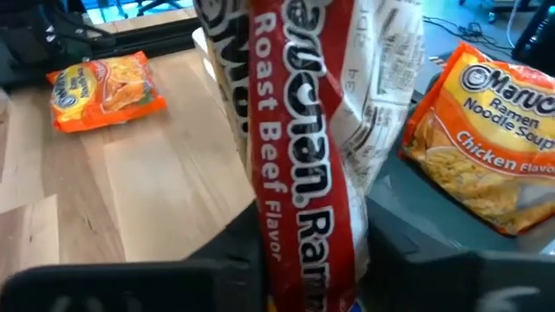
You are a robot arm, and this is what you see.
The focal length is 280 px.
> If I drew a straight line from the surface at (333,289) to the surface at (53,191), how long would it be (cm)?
Approx. 29.2 centimetres.
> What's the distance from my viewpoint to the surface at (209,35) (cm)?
Approx. 6.9 centimetres.
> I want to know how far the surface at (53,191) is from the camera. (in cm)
Approx. 25.7 centimetres.
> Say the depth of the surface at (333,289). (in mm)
Approx. 74 millimetres.
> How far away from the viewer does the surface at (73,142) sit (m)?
Approx. 0.303 metres.
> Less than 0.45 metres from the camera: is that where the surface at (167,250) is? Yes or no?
Yes.
